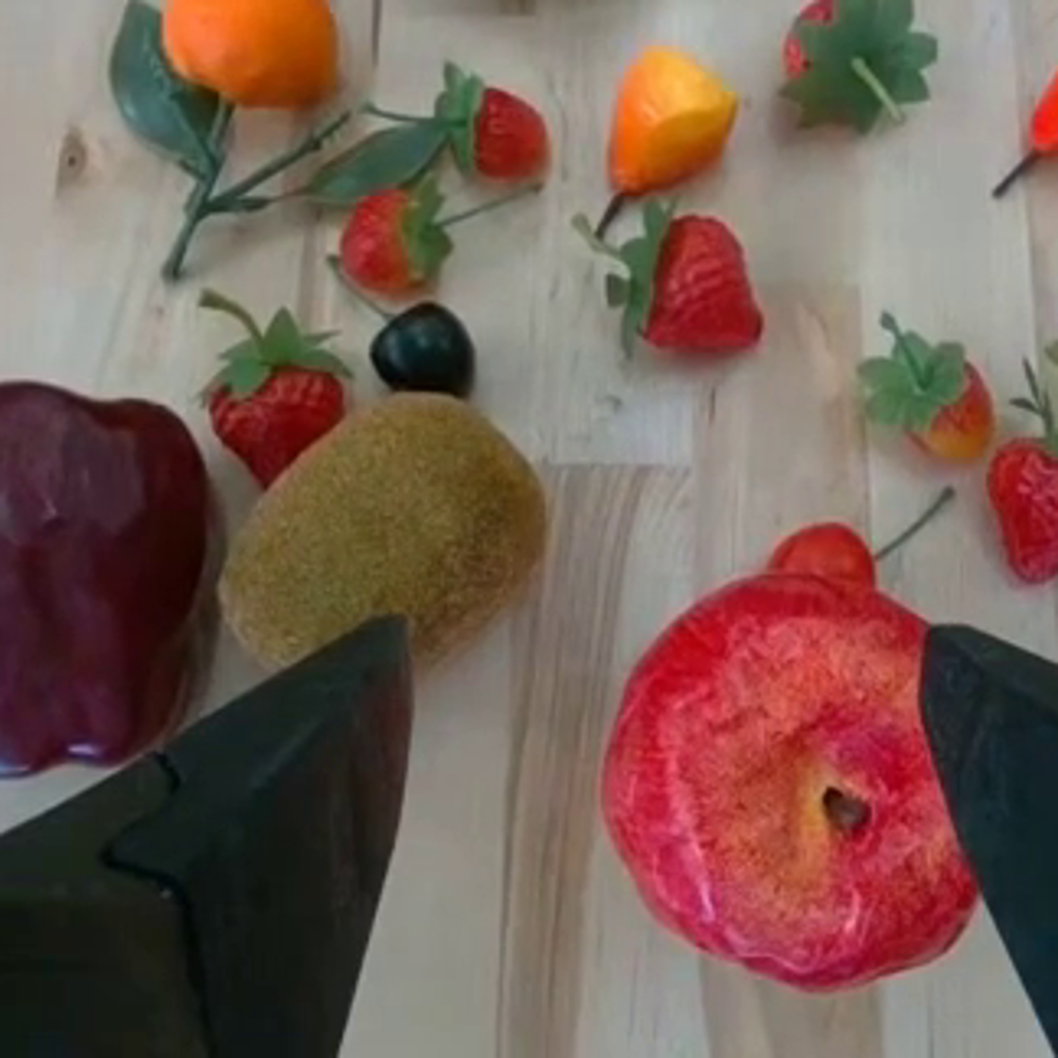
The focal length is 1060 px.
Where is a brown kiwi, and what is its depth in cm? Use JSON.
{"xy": [390, 520], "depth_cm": 21.2}
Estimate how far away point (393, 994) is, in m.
0.241
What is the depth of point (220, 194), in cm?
28.1
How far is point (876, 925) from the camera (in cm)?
17.9
